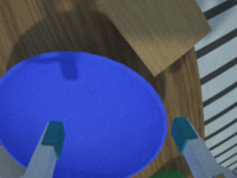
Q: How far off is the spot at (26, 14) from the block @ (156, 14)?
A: Estimated: 10.1 cm.
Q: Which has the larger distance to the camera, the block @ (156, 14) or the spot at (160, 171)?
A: I think the spot at (160, 171).
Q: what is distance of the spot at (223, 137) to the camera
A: I'd say 21.3 cm.
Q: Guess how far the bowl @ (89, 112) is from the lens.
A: 16.3 cm from the camera.
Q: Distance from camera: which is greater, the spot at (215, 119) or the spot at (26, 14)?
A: That's the spot at (215, 119).
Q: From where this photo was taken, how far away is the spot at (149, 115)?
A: Maybe 15.0 cm.
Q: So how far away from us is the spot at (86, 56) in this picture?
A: Approximately 10.3 cm.
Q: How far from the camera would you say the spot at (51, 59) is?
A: 11.4 cm, roughly.
